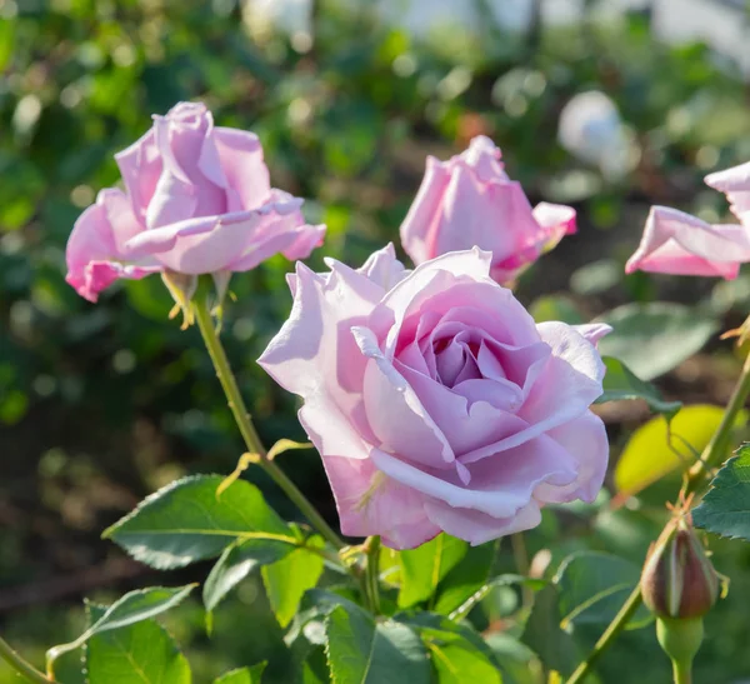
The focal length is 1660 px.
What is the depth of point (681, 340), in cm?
61.7
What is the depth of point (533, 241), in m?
0.546
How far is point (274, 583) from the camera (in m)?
0.556
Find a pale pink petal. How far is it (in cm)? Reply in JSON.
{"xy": [488, 478], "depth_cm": 44.2}
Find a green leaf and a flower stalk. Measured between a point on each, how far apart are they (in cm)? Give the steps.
Green leaf: pixel (195, 523), depth: about 53.3 cm
Flower stalk: pixel (248, 423), depth: about 54.0 cm
Offset in the image plane: about 3.6 cm
Depth offset = 54.0 - 53.3 = 0.7 cm
Total distance = sqrt(offset in the image plane^2 + depth offset^2) = sqrt(3.6^2 + 0.7^2) = 3.7 cm
